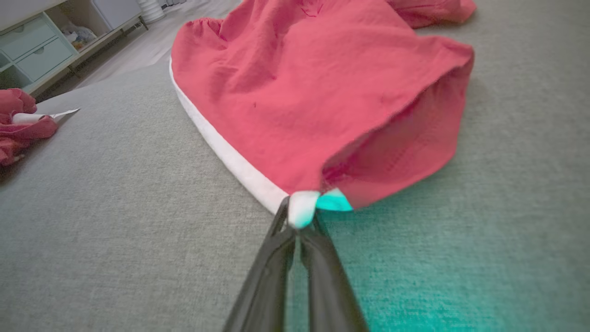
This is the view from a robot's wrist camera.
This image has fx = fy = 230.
**How much distance separates the camera from the point at column 478, row 55?
a. 10.9 inches
b. 6.0 inches
c. 19.9 inches**
b

**Could you estimate how far the point at column 411, row 208 is from the camera?
a. 1.1 inches
b. 1.6 inches
c. 3.8 inches
d. 2.5 inches**
c

**I'm trying to tell which is farther from the camera, the point at column 434, row 299 or the point at column 166, row 196.
a. the point at column 434, row 299
b. the point at column 166, row 196**
b

**What's the depth to the point at column 107, row 234?
a. 7.8 inches
b. 5.1 inches**
b

**Report the depth value at the point at column 190, row 16.
a. 89.9 inches
b. 50.0 inches
c. 161.7 inches**
a

**How far into the scene is the point at column 409, row 234, counting from the camera?
a. 1.2 inches
b. 3.6 inches
c. 2.1 inches
d. 6.3 inches**
b

